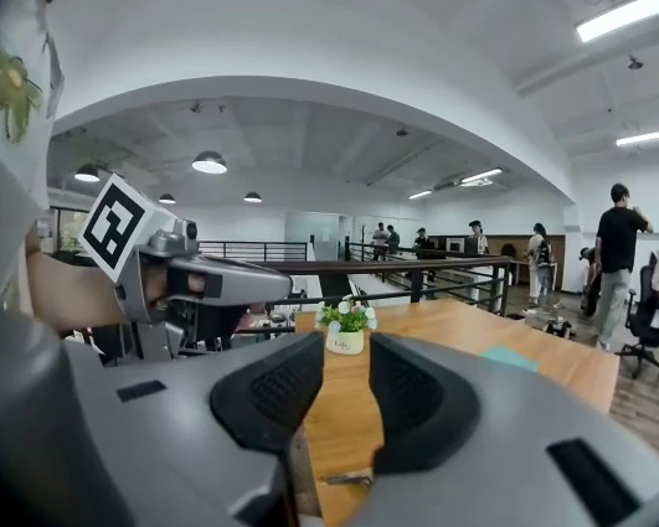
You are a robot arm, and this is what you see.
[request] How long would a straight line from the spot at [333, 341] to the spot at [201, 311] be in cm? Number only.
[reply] 48.0
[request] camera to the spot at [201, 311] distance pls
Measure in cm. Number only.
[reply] 16.8
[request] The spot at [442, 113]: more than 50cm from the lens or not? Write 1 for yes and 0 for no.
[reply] 1
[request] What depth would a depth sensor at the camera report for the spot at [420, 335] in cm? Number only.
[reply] 67.9
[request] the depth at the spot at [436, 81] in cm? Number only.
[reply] 98.9
